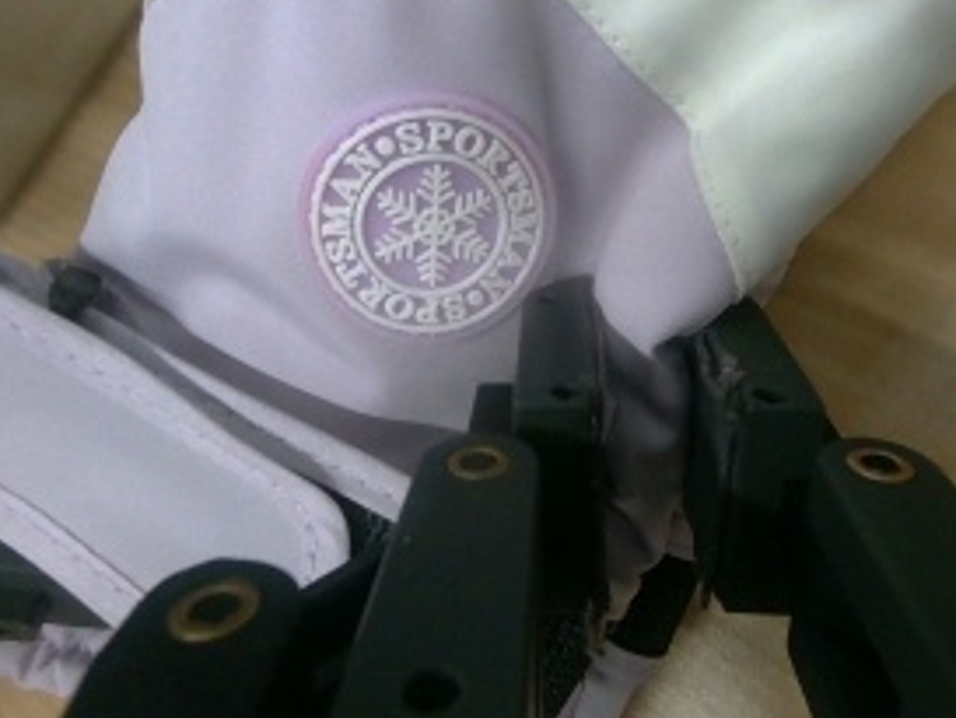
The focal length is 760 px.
Q1. How wide is the round snowflake badge seen at (425, 218) where the fingers would close on it?
A1. ~2.6 centimetres

